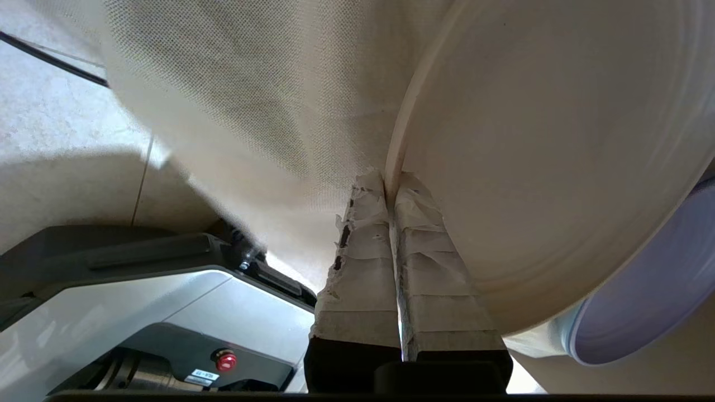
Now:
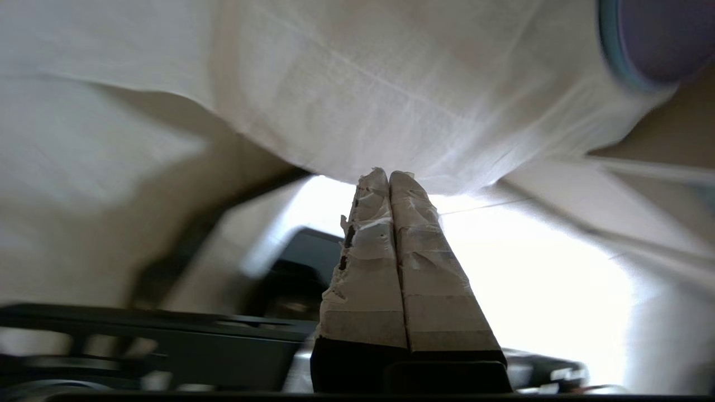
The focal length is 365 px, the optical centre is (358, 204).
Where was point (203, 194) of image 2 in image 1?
[69, 195]
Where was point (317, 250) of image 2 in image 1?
[168, 342]
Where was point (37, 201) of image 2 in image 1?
out of view
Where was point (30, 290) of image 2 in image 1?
out of view
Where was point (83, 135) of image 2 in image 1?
out of view
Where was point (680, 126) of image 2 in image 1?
[587, 375]
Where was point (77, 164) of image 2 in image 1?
out of view
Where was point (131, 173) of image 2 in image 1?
out of view
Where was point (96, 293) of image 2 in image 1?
out of view
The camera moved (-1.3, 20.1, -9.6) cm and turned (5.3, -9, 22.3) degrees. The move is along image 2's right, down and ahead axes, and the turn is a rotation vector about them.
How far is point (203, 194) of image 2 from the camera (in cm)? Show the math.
Same point in image 1: (69, 195)
Lens distortion: small
Without the rotation = (69, 195) rotated by (-5.3, 9, -22.3) degrees = (170, 318)
Shift in y = 318 − 194 = 124 px
Pixels from centre = 318 − 204 = 114 px
Depth = (focal length × move down − pixels from centre × move ahead) ÷ shift = (365 × 20.1 − 114 × (-9.6)) ÷ 124 = (7336.5 − (-1094.4)) ÷ 124 = 8430.9 ÷ 124 = 68.0 cm
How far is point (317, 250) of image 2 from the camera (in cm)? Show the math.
Same point in image 1: (168, 342)
Lens distortion: small
Without the rotation = (168, 342) rotated by (-5.3, 9, -22.3) degrees = (298, 424)
Shift in y = 424 − 250 = 174 px
Pixels from centre = 424 − 204 = 220 px
Depth = (focal length × move down − pixels from centre × move ahead) ÷ shift = (365 × 20.1 − 220 × (-9.6)) ÷ 174 = (7336.5 − (-2112)) ÷ 174 = 9448.5 ÷ 174 = 54.3 cm
